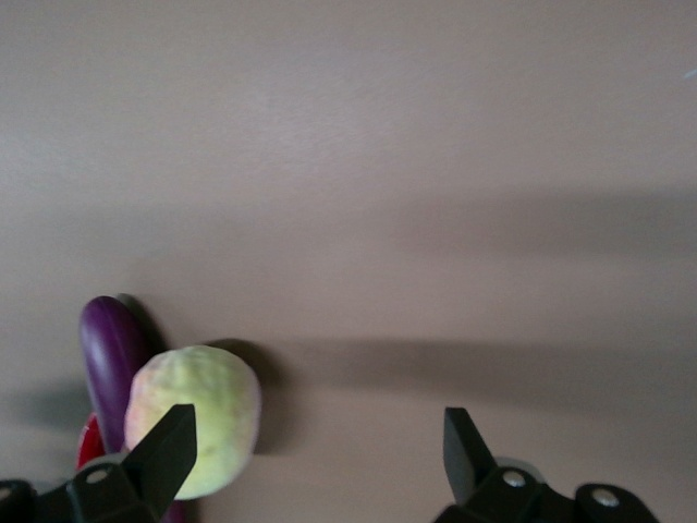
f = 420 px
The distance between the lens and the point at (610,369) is 0.208 metres.
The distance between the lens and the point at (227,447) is 0.213 metres.
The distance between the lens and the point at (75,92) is 0.257 metres.
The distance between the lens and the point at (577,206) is 0.197 metres.
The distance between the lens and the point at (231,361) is 0.237 metres.
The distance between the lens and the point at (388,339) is 0.236 metres.
